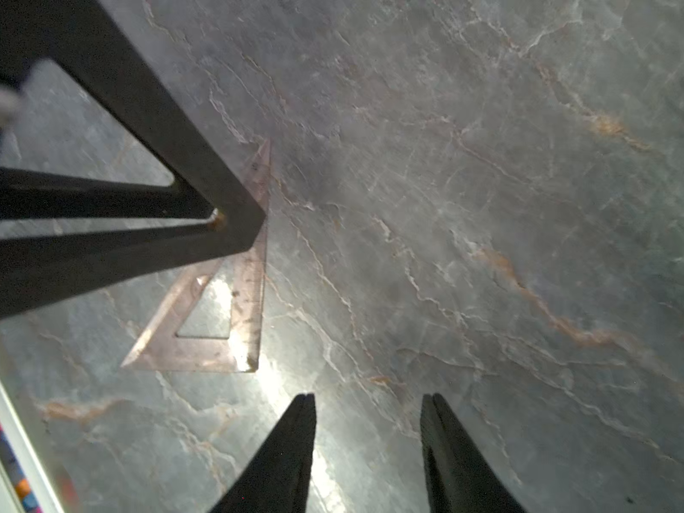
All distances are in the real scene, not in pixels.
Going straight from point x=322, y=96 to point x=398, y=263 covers 4 in.
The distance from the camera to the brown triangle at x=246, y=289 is 6 in.
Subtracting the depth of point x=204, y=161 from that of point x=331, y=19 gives 4 in.
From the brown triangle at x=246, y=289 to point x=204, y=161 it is 4 in.
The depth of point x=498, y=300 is 6 in.
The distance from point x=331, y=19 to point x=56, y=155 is 7 in.
